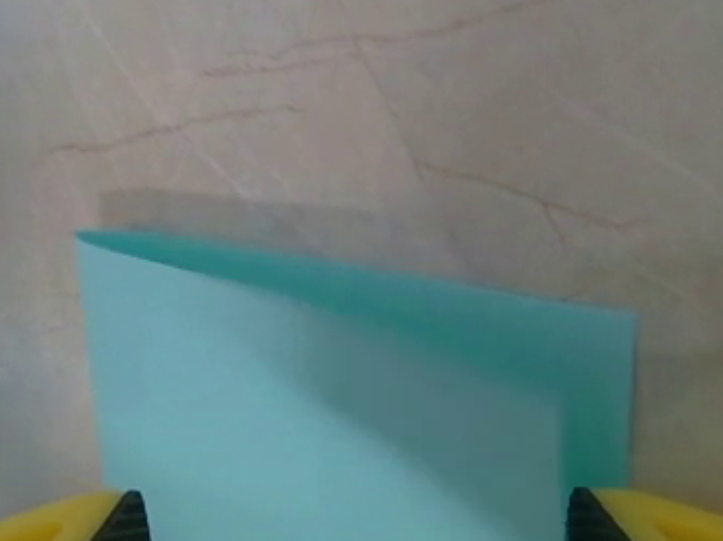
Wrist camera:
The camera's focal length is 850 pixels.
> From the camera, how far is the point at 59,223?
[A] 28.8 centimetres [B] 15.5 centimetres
[B]
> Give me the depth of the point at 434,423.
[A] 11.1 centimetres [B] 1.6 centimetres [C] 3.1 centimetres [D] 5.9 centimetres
[A]
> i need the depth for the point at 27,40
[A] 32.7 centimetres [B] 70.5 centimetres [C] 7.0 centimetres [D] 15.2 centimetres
[D]
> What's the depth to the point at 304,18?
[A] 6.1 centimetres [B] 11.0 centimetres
[B]
